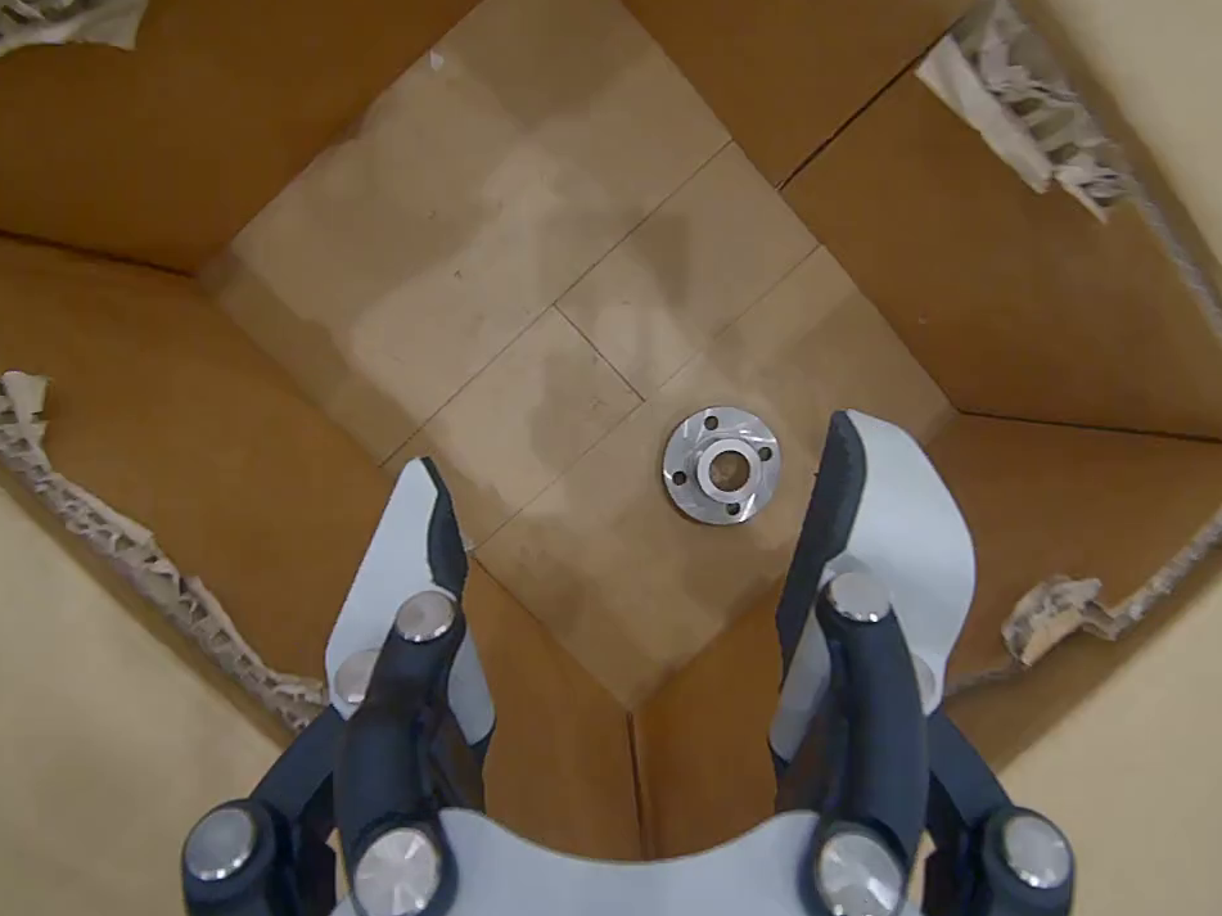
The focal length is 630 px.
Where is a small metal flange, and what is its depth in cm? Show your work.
Pixel: (720, 466)
Edges: (721, 406), (721, 524)
Span in the image = 524 - 406 = 118 px
Real span ≈ 5.7 cm
Distance from the camera = focal length · real span / span in the image = 630 · 5.7 / 118 = 30.4 cm
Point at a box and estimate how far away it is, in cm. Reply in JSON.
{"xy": [91, 221], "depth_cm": 19.5}
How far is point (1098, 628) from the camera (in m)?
0.164
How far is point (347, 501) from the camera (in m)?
0.245
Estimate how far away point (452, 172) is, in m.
0.277
